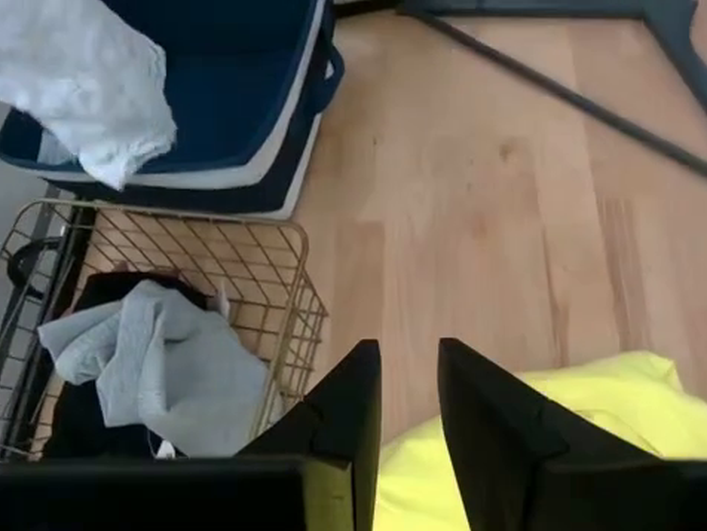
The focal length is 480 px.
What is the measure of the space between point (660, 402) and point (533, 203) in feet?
0.633

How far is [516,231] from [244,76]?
1.227 ft

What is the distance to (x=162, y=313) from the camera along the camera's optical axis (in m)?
0.354

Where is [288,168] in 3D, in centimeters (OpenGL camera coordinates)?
(-5.9, 8.7, -43.8)

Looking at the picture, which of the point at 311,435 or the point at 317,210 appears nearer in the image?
the point at 311,435

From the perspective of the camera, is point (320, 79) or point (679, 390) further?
point (320, 79)

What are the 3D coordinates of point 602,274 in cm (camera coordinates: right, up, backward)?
(20.2, -0.7, -38.5)

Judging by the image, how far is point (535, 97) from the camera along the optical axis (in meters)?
0.469

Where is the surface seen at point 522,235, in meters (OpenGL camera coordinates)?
(0.147, 0.026, -0.417)

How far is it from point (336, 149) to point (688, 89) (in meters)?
0.333

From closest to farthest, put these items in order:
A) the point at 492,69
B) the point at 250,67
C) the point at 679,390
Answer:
the point at 679,390
the point at 492,69
the point at 250,67

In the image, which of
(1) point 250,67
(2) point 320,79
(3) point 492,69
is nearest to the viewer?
(2) point 320,79

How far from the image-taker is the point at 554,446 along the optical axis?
0.060 meters

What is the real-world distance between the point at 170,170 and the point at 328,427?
0.356 m

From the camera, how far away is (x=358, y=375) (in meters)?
0.084

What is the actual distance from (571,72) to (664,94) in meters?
0.086

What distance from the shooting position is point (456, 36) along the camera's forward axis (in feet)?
1.705

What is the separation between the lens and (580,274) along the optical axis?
1.280ft

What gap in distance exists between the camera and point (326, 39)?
434 millimetres

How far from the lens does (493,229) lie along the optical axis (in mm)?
426

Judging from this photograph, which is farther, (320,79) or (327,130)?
(327,130)

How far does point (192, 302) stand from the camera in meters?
0.418

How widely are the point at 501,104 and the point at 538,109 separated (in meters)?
0.036
